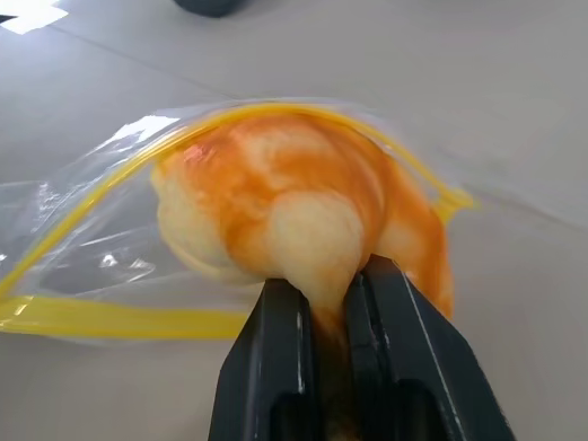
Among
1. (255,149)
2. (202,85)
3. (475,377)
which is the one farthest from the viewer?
(202,85)

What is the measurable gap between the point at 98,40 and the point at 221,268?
0.411 metres

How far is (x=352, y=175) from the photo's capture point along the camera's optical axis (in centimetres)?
8.2

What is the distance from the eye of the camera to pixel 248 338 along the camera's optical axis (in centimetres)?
6.6

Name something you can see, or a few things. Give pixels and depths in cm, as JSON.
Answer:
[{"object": "glazed golden-orange bun-like snack", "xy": [292, 211], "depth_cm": 7.2}]

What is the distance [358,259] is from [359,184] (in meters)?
0.015

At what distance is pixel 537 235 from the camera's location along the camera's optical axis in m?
0.193

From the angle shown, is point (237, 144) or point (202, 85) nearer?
point (237, 144)

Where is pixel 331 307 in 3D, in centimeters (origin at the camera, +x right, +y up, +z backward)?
(0.6, -1.4, -7.1)

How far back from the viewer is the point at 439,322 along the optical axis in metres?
0.066

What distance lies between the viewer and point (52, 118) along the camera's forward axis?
0.321 metres

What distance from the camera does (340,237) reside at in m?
0.071

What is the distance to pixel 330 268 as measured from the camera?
0.070m

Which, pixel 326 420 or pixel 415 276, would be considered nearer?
pixel 326 420

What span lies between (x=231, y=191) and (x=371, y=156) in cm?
3.0

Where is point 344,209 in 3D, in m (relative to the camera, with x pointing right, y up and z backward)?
(0.009, 0.002, -0.075)

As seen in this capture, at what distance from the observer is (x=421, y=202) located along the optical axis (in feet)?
0.340
